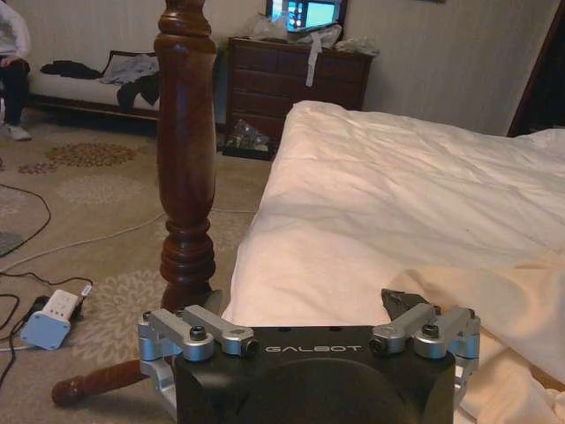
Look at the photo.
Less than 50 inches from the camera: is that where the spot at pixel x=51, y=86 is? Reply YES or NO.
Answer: NO.
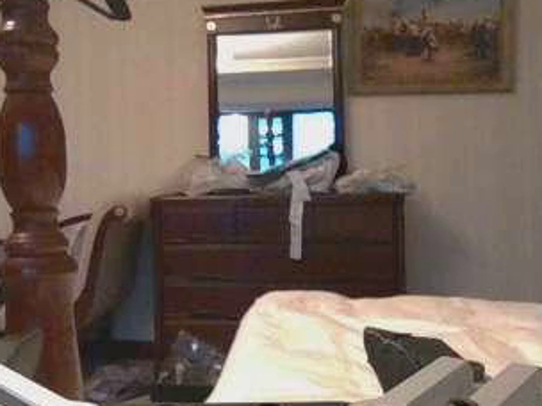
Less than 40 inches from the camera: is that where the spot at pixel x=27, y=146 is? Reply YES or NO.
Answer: YES.
